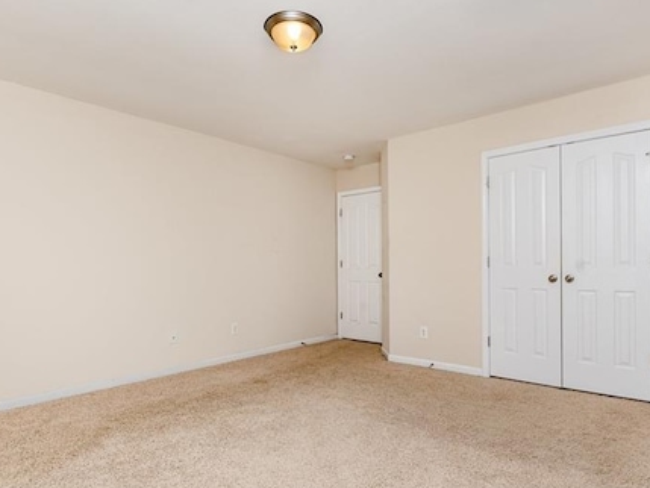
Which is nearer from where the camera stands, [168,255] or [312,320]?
[168,255]

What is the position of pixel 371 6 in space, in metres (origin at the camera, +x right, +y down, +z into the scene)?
(0.26, -1.28, 2.39)

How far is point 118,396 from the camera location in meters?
3.50

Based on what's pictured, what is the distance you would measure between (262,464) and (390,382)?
1.83m

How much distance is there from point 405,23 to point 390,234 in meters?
2.49

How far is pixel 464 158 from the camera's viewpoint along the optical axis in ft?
13.8

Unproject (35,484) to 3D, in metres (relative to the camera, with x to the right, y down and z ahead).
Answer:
(-1.44, 1.20, 2.06)

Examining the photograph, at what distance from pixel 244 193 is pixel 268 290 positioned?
1214 mm

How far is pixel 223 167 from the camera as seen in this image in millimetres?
4874

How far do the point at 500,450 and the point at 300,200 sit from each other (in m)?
4.09

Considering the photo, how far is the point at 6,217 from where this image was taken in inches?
132

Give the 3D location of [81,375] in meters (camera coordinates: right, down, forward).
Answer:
(-2.11, 1.15, 3.63)

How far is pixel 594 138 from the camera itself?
3.45 m

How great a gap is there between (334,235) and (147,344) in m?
3.01

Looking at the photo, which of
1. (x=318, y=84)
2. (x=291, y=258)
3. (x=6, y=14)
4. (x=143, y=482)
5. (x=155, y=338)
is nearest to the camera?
(x=143, y=482)

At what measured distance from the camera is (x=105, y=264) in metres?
3.88

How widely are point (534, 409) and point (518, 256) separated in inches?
55.5

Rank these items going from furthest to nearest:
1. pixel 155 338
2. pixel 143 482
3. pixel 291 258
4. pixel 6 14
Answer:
pixel 291 258 > pixel 155 338 > pixel 6 14 > pixel 143 482

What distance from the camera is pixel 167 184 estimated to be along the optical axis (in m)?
4.36

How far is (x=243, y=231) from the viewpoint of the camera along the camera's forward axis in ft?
16.5

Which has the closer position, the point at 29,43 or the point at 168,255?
the point at 29,43

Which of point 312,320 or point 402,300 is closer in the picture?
point 402,300

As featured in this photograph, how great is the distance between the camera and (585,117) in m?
3.50
